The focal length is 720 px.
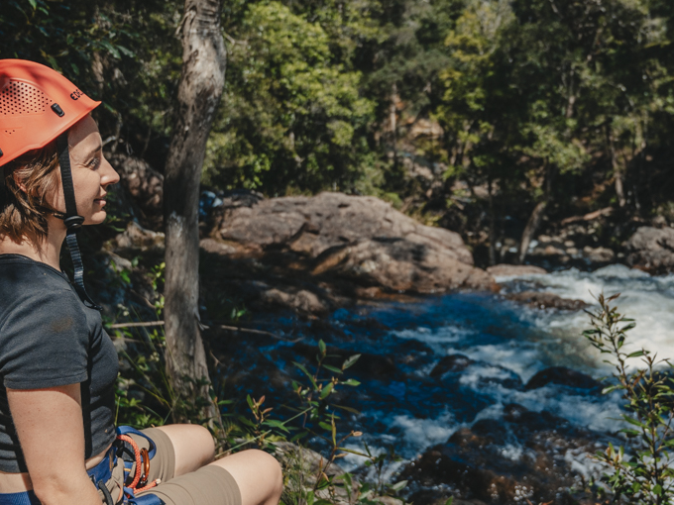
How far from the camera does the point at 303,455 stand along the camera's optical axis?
4.15 meters

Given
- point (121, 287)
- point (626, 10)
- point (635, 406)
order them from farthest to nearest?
point (626, 10)
point (121, 287)
point (635, 406)

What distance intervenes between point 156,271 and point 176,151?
1.69 meters

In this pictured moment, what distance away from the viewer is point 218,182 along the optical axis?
21400mm

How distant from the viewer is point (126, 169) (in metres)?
14.1

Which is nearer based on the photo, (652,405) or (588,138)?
(652,405)

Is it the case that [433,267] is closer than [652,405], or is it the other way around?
[652,405]

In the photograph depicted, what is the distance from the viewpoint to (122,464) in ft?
7.20

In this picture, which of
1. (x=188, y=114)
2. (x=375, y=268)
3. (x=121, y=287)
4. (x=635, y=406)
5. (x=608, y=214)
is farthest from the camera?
(x=608, y=214)

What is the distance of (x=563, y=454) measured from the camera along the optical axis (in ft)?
22.3

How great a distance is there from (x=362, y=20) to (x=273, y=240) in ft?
33.1

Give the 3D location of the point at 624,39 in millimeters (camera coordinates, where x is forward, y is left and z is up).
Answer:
(19803, -8255, 6154)

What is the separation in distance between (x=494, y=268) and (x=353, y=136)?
7.25 metres

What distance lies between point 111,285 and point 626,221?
69.2 feet

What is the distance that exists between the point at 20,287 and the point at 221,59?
2805 mm

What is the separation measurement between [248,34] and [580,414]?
1188 cm

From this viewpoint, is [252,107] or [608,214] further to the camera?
[608,214]

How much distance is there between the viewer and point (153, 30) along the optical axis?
875cm

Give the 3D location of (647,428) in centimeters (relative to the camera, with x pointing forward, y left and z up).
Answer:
(295, -138, -78)

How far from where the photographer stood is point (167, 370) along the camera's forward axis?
4519mm

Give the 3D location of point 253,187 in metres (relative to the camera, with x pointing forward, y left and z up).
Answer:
(21.47, 2.21, 1.79)

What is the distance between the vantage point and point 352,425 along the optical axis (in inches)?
290

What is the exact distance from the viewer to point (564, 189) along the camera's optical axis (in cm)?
2464
